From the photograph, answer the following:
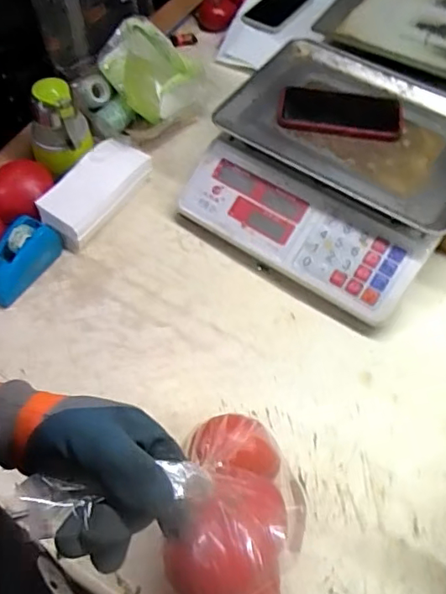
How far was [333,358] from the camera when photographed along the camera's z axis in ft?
2.19

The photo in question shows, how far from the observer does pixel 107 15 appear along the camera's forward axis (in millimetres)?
872

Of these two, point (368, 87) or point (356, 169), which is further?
point (368, 87)

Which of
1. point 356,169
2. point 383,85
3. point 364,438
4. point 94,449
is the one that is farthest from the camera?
point 383,85

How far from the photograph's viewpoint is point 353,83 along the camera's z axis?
77.7 centimetres

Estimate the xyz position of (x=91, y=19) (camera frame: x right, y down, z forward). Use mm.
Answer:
(-219, -460, 875)

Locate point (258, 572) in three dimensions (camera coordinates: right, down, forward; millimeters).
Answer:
(26, 206, 414)

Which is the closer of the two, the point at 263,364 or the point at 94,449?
the point at 94,449

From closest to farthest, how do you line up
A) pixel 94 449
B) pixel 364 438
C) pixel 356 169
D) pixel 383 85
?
pixel 94 449 → pixel 364 438 → pixel 356 169 → pixel 383 85

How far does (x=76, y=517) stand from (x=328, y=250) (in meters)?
0.47

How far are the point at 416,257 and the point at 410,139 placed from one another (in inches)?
6.70

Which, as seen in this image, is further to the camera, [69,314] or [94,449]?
[69,314]

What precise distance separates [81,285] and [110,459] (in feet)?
1.34

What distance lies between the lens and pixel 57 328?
661 millimetres

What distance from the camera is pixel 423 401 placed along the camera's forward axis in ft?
2.10

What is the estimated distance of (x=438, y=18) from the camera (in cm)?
85.3

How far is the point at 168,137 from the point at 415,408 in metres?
0.53

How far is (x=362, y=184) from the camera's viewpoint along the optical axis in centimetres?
68.0

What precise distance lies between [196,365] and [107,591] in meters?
0.25

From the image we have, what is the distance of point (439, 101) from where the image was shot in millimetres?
754

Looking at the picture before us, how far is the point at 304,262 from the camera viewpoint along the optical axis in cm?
68.7

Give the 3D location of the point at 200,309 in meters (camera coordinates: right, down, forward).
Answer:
(-0.030, 0.015, 0.692)

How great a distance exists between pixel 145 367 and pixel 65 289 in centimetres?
15.4
